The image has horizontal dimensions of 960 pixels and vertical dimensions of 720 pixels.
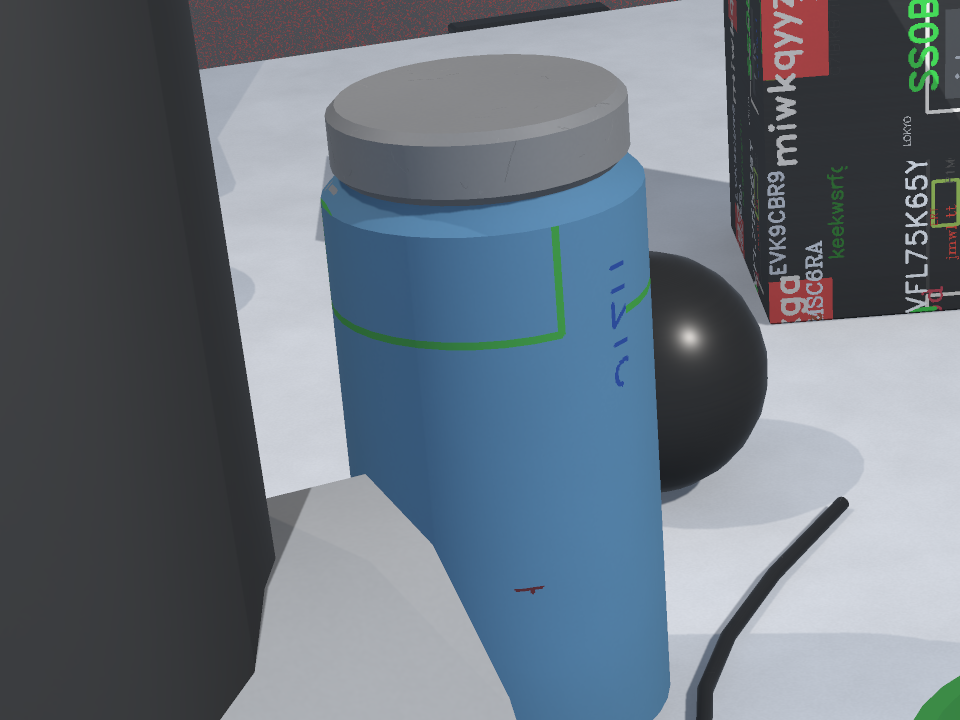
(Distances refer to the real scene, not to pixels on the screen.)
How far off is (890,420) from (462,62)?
0.224 m

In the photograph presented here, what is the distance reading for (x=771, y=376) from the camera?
686 mm

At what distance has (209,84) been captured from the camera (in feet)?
3.488

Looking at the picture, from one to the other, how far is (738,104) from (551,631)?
335 millimetres

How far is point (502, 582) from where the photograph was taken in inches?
18.30

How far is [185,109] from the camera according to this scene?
0.798ft

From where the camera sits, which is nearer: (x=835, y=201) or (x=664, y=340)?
(x=664, y=340)

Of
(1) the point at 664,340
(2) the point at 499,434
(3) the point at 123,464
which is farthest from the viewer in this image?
(1) the point at 664,340

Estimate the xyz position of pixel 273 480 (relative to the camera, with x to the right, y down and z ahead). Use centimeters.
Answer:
(-6.0, 3.5, 64.3)

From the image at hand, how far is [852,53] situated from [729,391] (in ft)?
0.514

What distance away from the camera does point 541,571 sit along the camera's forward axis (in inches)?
18.29

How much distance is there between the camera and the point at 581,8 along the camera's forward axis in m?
3.092

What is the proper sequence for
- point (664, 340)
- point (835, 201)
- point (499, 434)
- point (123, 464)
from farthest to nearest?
point (835, 201) > point (664, 340) > point (499, 434) > point (123, 464)

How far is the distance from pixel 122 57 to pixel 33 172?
0.68 inches

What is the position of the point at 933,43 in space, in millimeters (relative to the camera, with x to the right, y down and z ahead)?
(141, -99, 690)

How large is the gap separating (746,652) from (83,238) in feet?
1.102

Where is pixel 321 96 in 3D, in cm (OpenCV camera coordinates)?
(-7.4, -12.3, 102.8)

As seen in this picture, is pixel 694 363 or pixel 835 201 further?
pixel 835 201

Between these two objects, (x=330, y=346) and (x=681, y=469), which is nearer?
(x=681, y=469)

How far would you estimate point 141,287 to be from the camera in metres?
0.232

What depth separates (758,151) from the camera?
0.718 metres

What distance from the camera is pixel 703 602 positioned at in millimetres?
557
